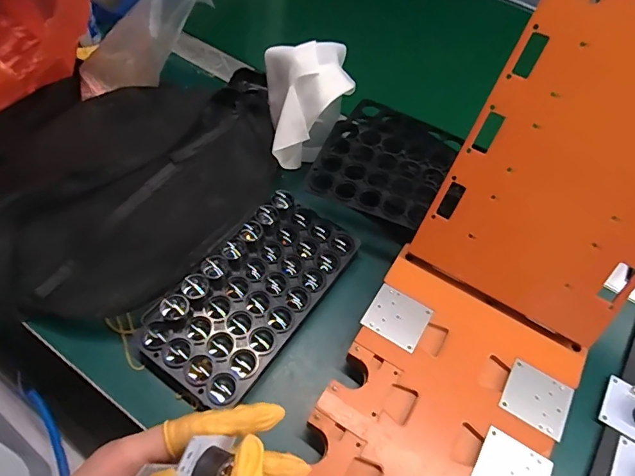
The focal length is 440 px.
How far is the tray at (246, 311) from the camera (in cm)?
38.7
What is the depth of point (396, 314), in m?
0.366
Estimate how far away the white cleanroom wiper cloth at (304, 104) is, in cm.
45.2
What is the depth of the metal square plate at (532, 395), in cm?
33.8
